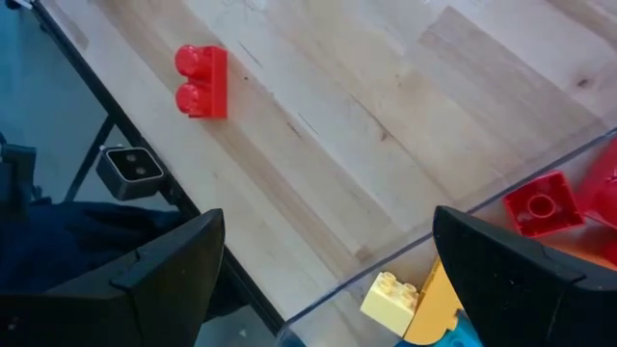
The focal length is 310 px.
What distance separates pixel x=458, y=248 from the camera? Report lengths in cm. About 9.3cm.
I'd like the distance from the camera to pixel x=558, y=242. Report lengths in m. It's about 0.192m away.
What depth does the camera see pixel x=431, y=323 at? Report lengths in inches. Roughly 7.8in.
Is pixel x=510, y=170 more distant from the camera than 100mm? yes
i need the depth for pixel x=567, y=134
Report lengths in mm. Approximately 190mm.
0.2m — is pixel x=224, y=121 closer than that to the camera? no
